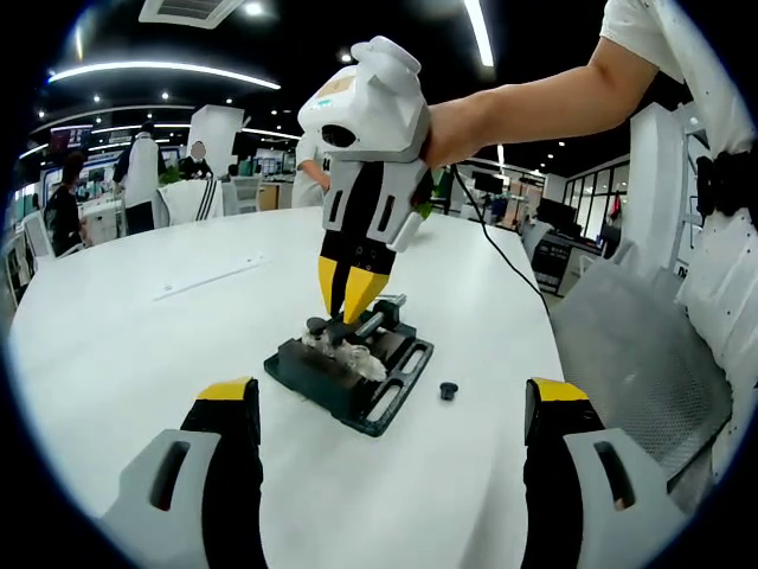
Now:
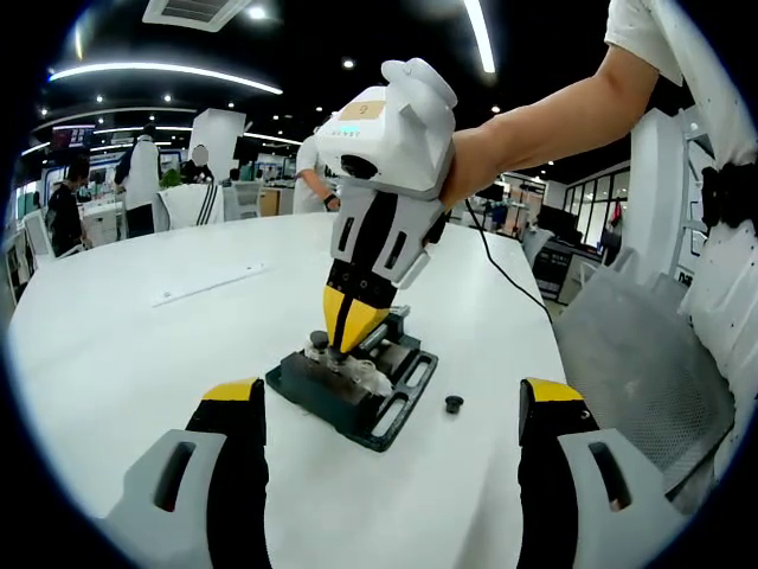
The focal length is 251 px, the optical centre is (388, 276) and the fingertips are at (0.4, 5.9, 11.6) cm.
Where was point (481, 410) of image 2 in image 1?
[477, 398]
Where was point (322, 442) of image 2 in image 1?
[319, 428]
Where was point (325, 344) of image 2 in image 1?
[321, 330]
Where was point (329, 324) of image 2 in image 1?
[325, 292]
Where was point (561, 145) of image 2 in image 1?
[551, 125]
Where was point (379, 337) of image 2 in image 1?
[375, 324]
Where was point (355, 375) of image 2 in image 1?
[350, 360]
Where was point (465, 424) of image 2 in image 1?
[460, 411]
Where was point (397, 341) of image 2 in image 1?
[392, 329]
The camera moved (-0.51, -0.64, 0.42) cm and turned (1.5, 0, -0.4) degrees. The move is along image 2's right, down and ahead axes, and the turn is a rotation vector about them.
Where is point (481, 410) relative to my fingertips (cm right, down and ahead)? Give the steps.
In image 1: (477, 398)
Lens distortion: too large to triangulate
Depth by eye ≈ 23.0 cm
Right of the camera ≈ 10.1 cm
Down from the camera ≈ 14.5 cm
Offset = (right, down, depth) - fingertips = (10.1, 14.5, 23.0) - (0.4, 5.9, 11.6) = (9.7, 8.6, 11.4) cm
Between the fingers? no
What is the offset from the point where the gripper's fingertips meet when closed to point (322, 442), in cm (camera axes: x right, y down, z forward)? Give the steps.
In image 1: (319, 428)
Lens distortion: too large to triangulate
Depth by eye ≈ 17.3 cm
Right of the camera ≈ -5.6 cm
Down from the camera ≈ 14.1 cm
Offset = (right, down, depth) - fingertips = (-5.6, 14.1, 17.3) - (0.4, 5.9, 11.6) = (-6.0, 8.2, 5.7) cm
Between the fingers? no
